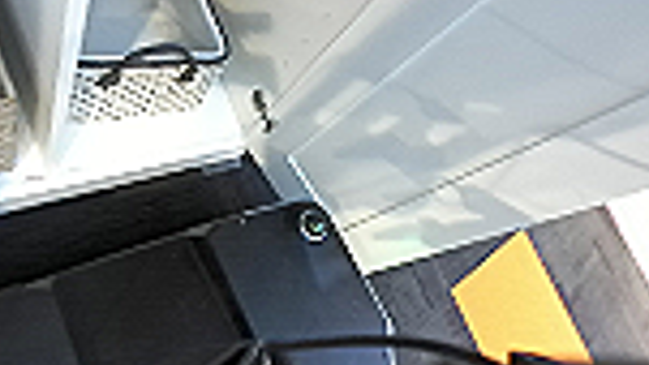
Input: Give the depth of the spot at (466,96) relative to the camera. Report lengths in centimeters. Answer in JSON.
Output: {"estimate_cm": 53.2}
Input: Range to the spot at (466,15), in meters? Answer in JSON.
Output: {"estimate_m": 0.495}
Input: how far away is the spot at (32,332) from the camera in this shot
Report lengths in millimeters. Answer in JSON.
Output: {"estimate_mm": 388}
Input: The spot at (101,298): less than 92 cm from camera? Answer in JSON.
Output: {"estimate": true}
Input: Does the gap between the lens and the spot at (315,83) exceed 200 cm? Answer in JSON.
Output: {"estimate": false}
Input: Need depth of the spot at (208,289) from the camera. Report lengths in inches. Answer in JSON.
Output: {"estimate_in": 21.5}
